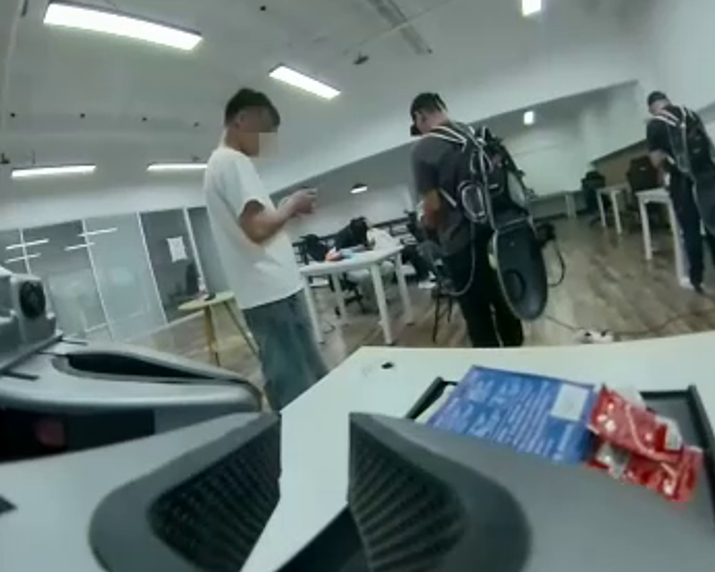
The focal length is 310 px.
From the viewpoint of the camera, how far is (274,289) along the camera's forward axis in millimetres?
1077

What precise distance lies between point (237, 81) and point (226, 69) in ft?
1.098

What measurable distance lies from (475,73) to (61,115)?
17.931 feet

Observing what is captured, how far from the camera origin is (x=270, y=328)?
1084 millimetres

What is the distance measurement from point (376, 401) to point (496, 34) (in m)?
4.785

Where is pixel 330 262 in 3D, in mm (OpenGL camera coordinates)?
(-244, 216, -2843)

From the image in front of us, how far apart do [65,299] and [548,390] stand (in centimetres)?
531.8

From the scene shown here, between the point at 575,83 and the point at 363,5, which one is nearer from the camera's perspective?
the point at 363,5

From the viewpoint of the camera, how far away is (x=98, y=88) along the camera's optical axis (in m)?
2.460

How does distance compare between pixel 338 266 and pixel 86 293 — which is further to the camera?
pixel 86 293

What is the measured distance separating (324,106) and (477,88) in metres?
2.308

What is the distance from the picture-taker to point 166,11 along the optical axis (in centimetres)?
185.7

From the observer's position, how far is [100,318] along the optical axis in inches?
148.04

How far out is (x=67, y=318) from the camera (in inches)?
131.81

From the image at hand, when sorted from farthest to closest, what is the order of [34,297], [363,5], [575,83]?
1. [575,83]
2. [363,5]
3. [34,297]

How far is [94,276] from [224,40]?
3818 mm

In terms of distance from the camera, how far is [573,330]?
6.665 feet

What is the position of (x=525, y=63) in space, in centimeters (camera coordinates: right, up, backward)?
(227.3, 282.6, -330.6)

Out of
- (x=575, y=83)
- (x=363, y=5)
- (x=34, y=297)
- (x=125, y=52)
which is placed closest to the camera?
(x=34, y=297)

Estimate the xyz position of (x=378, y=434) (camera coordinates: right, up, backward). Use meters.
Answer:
(0.007, -0.046, -0.093)

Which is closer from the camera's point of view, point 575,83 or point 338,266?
point 338,266

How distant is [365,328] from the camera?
3.092 metres

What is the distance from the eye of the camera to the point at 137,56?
229.5 centimetres
